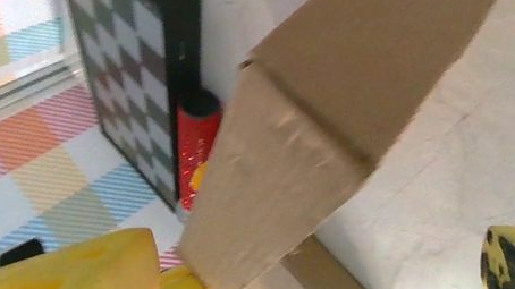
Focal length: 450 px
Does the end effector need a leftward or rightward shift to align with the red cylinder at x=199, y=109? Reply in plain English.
Compared with the jaws, the red cylinder at x=199, y=109 is off to the left.
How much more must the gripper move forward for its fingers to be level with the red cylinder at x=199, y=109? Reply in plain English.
To be level with the red cylinder at x=199, y=109, the gripper must still advance 30.7 centimeters.
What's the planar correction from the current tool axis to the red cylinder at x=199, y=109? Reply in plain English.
The sideways and vertical offset from the gripper's axis to the red cylinder at x=199, y=109 is 11.1 centimeters left and 14.2 centimeters down.
